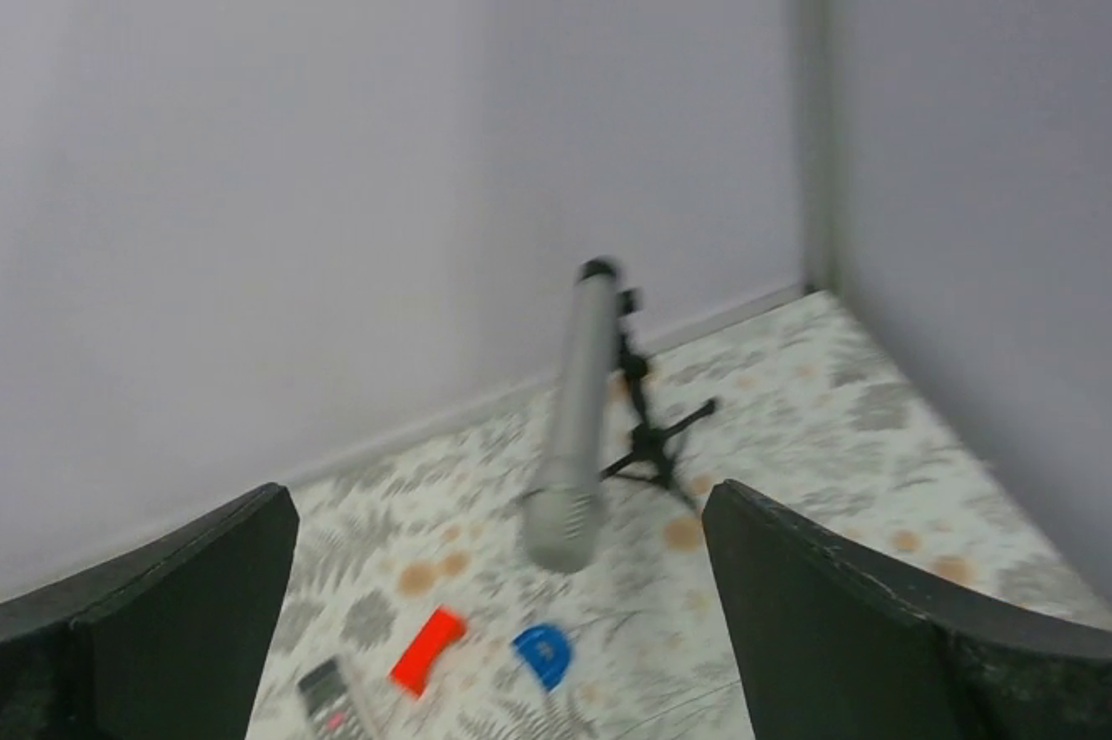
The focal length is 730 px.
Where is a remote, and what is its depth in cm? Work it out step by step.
Location: (340, 724)
Edge pixels: (314, 739), (369, 718)
Apparent size = √((369 - 314)² + (739 - 718)²) = 59 px
Actual size ≈ 5.1 cm
Depth = focal length × actual size / apparent size = 730 × 5.1 / 59 = 63.1 cm
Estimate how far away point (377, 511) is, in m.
0.790
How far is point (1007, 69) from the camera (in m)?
0.443
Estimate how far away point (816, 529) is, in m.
0.113
